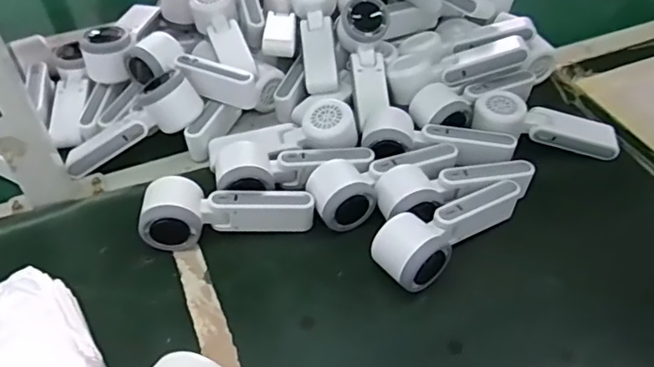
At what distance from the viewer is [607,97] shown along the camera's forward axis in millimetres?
709

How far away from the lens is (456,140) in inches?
24.06

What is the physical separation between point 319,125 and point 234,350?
10.00 inches

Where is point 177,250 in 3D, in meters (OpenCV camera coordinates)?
(-0.148, 0.066, 0.554)

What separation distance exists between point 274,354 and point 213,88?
31.5cm

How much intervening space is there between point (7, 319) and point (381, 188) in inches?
13.76

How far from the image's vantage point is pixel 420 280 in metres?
0.508

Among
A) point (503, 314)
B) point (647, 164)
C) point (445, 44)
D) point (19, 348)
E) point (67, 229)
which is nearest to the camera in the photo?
point (19, 348)

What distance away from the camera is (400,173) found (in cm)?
56.6

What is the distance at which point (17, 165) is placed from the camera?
547 mm

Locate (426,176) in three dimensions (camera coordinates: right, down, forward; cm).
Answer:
(10.2, -0.7, 57.4)

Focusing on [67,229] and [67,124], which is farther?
[67,124]

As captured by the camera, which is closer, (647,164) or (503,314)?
(503,314)

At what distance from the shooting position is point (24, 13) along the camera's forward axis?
114.2 centimetres

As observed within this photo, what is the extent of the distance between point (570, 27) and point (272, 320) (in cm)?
85.9

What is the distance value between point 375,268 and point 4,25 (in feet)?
3.339

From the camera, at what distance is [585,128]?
64.7 cm

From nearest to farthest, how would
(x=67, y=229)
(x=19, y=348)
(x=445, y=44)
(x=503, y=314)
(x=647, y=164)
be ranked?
(x=19, y=348), (x=503, y=314), (x=67, y=229), (x=647, y=164), (x=445, y=44)

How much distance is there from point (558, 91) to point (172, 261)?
534 millimetres

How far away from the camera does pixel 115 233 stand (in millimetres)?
572

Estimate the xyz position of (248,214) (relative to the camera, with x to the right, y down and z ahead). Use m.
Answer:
(-0.078, 0.031, 0.553)

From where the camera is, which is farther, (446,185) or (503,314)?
(446,185)

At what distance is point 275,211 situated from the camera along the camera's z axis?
0.554m
